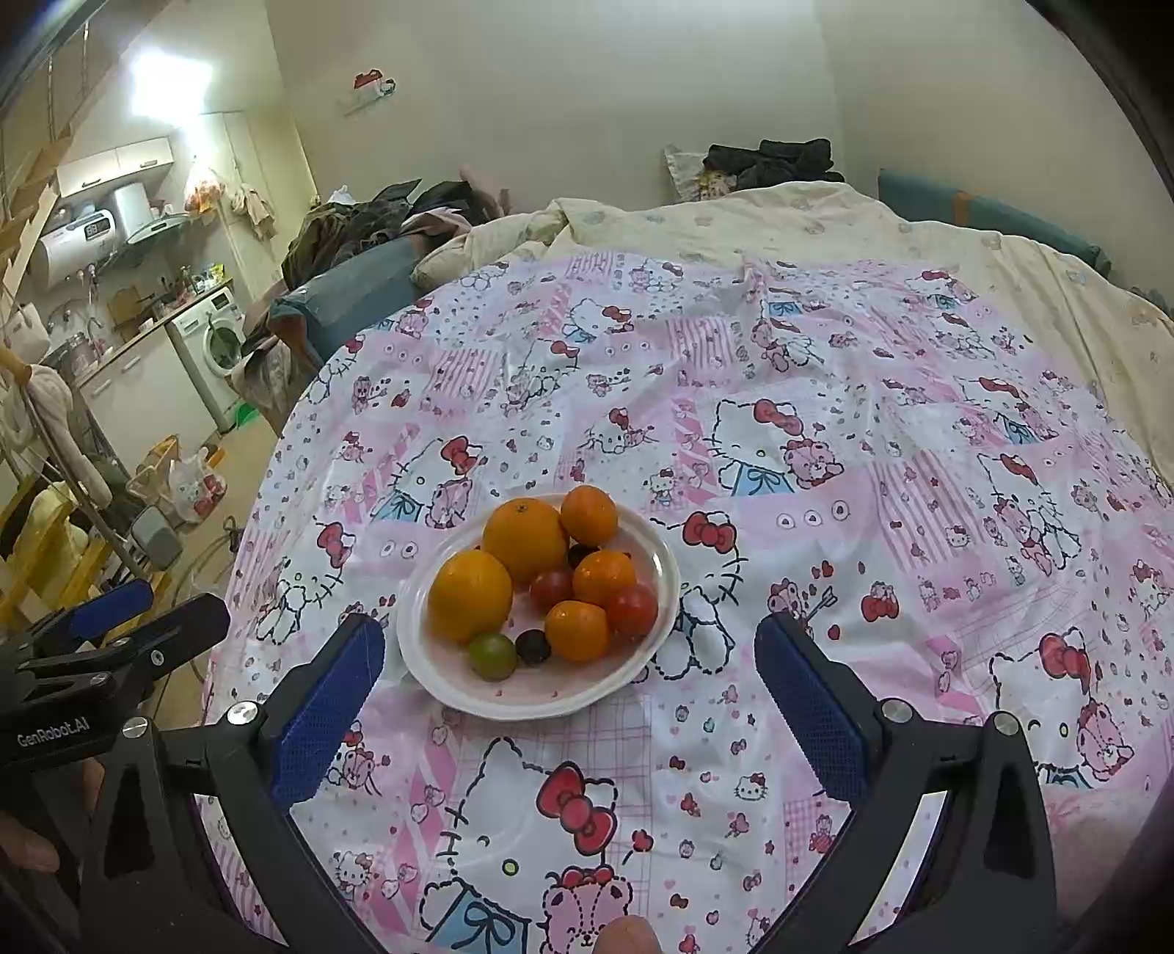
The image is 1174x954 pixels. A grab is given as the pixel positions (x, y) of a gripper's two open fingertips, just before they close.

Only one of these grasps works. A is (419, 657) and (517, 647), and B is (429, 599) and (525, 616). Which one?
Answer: B

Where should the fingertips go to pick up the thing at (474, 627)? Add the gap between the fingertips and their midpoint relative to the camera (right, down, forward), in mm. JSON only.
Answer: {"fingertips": [[423, 636], [529, 577]], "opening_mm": 87, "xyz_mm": [-65, 82, 302]}

